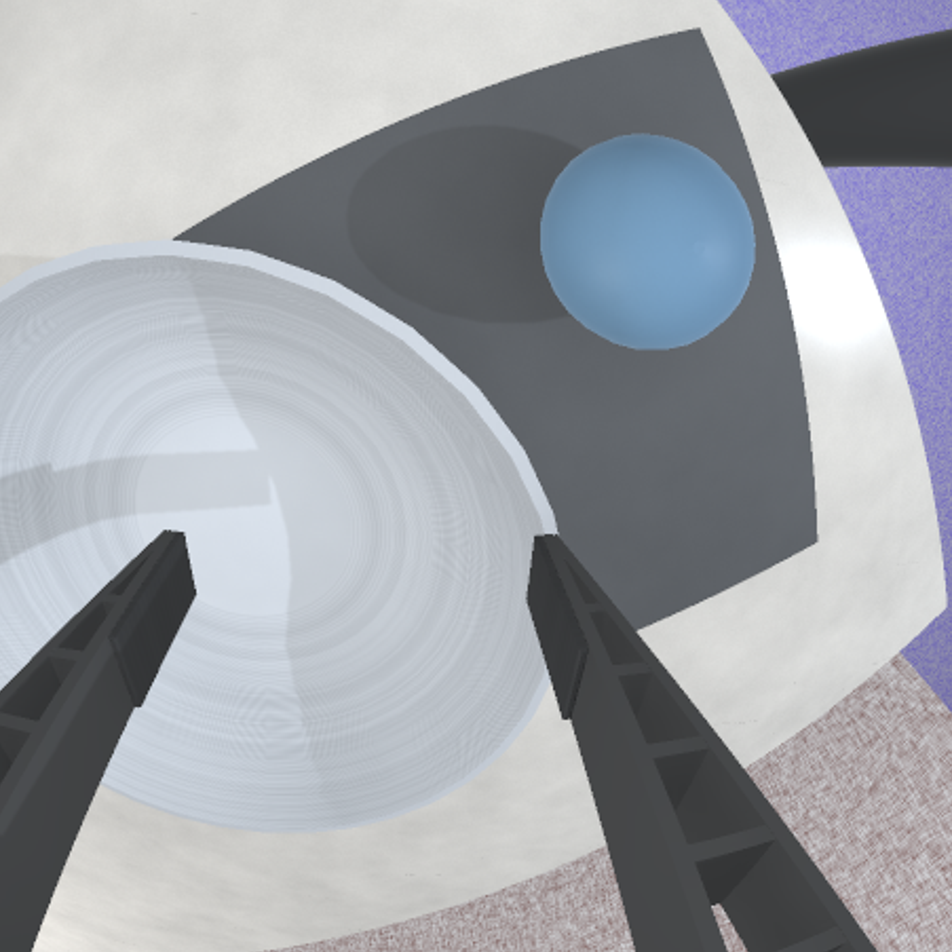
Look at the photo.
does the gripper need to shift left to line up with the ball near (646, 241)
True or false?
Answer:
False.
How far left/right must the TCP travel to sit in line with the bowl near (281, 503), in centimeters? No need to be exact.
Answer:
My estimate is 3 centimeters left.
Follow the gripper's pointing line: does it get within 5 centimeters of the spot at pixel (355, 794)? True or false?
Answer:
False.
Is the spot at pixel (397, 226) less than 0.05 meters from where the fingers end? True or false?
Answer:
False.
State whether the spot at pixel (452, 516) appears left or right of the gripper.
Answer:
Confirmed: right.
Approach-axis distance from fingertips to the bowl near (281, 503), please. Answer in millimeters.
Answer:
61 millimeters.
